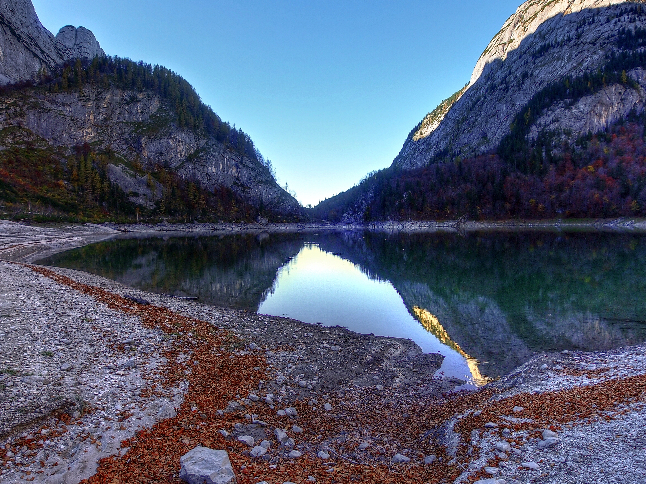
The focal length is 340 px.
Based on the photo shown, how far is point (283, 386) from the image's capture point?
9900 millimetres

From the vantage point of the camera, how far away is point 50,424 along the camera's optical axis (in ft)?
21.1

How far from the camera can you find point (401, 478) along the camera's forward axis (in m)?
5.34

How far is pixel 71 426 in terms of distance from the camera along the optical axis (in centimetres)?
648

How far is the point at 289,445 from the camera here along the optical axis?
6944 mm

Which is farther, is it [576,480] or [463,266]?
[463,266]

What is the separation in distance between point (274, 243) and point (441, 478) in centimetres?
7422

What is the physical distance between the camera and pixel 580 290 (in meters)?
22.7

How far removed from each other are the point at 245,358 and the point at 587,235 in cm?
7832

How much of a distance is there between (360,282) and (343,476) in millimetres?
26039

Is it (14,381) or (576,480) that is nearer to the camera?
(576,480)

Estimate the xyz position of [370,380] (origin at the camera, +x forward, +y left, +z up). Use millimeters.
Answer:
(10974, -1586, -4645)

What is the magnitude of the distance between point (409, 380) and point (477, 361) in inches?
138

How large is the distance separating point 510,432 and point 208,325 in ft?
41.5

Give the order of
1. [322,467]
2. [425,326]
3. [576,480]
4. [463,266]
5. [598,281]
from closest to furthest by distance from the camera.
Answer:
[576,480]
[322,467]
[425,326]
[598,281]
[463,266]

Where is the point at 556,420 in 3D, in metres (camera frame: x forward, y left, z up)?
(6.44, -4.77, -3.65)

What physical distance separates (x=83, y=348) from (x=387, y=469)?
31.8ft

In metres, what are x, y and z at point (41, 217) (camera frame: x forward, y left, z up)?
(79.45, 61.40, 4.78)

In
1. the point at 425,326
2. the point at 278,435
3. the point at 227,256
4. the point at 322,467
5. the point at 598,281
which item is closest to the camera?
the point at 322,467

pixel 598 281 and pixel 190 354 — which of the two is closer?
pixel 190 354

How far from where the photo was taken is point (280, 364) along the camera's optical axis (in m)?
11.6

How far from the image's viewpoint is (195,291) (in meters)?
26.4

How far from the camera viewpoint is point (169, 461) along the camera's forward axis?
18.3 ft
